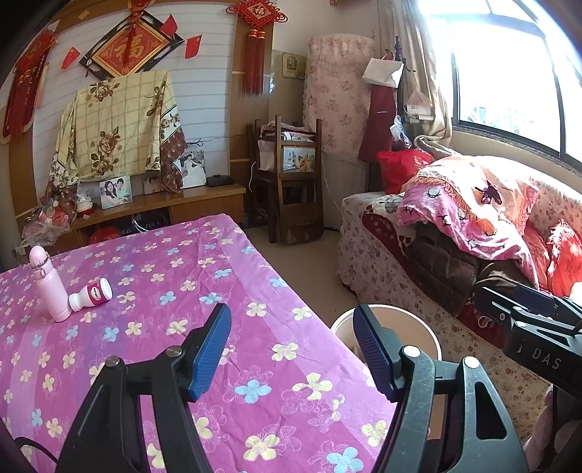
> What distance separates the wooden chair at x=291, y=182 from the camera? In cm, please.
~150.6 centimeters
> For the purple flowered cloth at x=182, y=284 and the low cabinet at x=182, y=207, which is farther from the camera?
the low cabinet
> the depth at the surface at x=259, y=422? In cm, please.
~20.0 centimeters
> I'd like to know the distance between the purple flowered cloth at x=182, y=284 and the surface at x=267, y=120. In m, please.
~1.675 meters
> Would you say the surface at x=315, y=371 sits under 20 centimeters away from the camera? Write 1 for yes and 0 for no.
0
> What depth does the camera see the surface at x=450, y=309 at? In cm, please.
~53.4 centimeters
